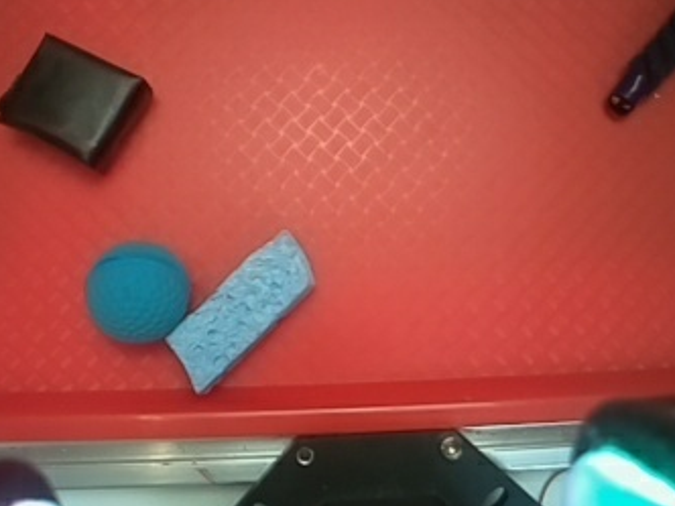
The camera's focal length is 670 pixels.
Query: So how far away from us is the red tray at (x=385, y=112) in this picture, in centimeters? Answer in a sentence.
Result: In this image, the depth of the red tray at (x=385, y=112) is roughly 28.8 cm.
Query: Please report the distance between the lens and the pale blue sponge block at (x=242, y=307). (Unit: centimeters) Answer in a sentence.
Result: The pale blue sponge block at (x=242, y=307) appears at a camera distance of 26.0 cm.
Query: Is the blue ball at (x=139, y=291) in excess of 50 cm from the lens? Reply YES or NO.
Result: NO
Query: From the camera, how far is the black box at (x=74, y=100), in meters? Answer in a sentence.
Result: The depth of the black box at (x=74, y=100) is 0.258 m.
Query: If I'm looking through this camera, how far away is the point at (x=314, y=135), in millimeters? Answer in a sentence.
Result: The point at (x=314, y=135) appears at a camera distance of 286 mm.
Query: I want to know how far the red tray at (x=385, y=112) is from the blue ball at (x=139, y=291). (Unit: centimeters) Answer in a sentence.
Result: distance from the red tray at (x=385, y=112) to the blue ball at (x=139, y=291) is roughly 12.6 cm
